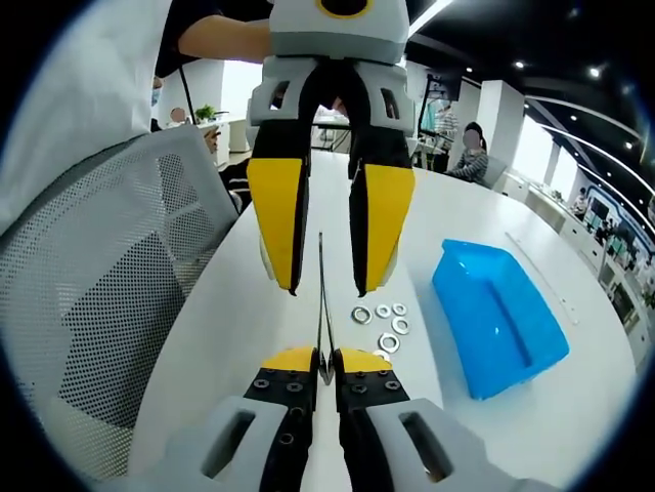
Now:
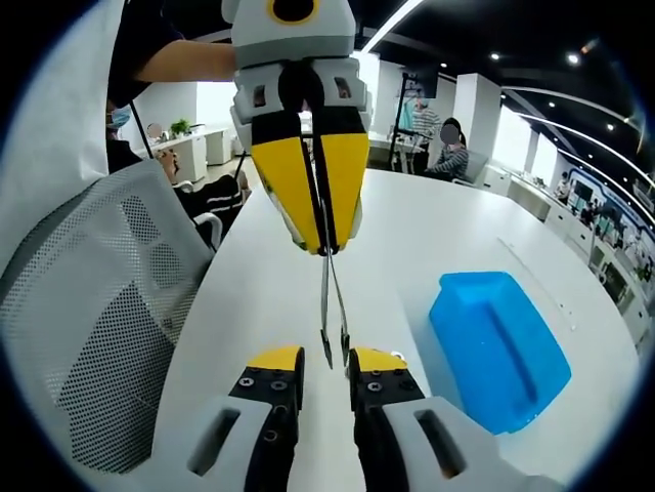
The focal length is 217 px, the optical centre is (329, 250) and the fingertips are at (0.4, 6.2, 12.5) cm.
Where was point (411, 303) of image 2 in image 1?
[416, 266]
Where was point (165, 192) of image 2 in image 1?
[202, 155]
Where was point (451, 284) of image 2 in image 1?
[454, 250]
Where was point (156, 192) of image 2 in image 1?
[193, 154]
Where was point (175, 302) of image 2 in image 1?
[197, 257]
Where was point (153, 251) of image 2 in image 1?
[184, 206]
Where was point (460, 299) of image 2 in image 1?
[462, 269]
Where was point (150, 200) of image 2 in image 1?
[187, 160]
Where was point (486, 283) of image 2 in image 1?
[488, 257]
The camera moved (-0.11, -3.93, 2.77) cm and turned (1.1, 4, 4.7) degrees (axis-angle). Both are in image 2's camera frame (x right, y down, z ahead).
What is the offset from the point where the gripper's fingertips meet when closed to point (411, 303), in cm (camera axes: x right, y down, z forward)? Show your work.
Match in image 1: (416, 266)
Lens distortion: too large to triangulate
Estimated depth ≈ 22.8 cm
Right of the camera ≈ 9.4 cm
Down from the camera ≈ 6.1 cm
Offset = (right, down, depth) - fingertips = (9.4, 6.1, 22.8) - (0.4, 6.2, 12.5) = (9.0, -0.1, 10.3) cm
Would closing now pinch that exact spot? no
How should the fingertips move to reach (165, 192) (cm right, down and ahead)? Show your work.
Match in image 1: (202, 155)
Lens distortion: too large to triangulate
Estimated depth ≈ 20.0 cm
Right of the camera ≈ -19.8 cm
Down from the camera ≈ -7.1 cm
Offset = (right, down, depth) - fingertips = (-19.8, -7.1, 20.0) - (0.4, 6.2, 12.5) = (-20.2, -13.3, 7.5) cm
Would closing now pinch that exact spot? no
